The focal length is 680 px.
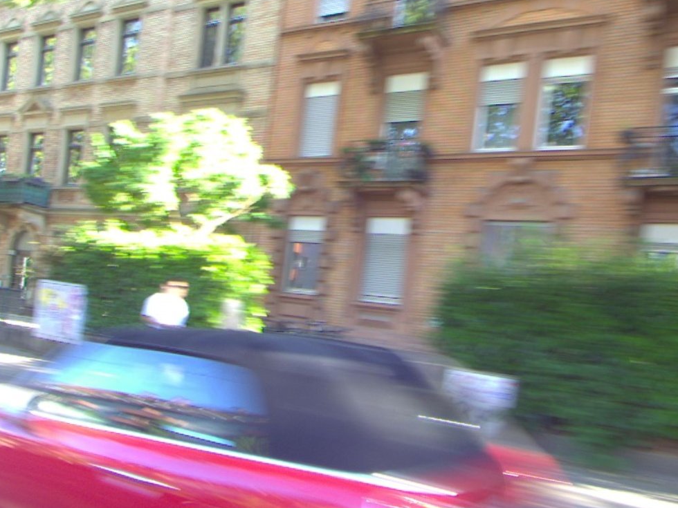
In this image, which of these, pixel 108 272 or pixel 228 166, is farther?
pixel 228 166

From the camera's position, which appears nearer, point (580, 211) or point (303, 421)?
point (303, 421)

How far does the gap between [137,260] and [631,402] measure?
339 inches

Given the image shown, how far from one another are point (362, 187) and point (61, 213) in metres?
12.4

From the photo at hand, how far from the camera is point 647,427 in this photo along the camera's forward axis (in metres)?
7.89

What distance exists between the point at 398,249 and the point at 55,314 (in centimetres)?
834

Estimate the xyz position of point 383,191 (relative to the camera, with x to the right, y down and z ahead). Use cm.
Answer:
(111, -146, 1727)

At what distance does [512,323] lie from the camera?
30.3 ft

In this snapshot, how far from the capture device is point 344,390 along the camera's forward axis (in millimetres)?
2648

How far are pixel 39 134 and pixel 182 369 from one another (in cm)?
2592

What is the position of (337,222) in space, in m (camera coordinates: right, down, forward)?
(-0.04, -0.80, 18.53)

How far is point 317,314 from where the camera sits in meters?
18.3

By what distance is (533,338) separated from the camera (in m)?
9.04

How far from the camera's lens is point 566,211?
15312 millimetres

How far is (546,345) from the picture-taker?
873 centimetres

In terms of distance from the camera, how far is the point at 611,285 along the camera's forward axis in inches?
333

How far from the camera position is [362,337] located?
1752 cm

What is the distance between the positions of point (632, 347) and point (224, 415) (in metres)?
6.68

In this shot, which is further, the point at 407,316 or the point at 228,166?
the point at 407,316

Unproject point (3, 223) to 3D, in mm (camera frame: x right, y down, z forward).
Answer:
(-12661, -1086, 25893)

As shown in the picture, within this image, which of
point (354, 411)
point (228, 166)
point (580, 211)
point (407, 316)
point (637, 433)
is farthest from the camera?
point (407, 316)

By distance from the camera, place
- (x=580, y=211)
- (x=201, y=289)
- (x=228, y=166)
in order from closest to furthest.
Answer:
(x=201, y=289) < (x=228, y=166) < (x=580, y=211)

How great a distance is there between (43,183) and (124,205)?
11.3m
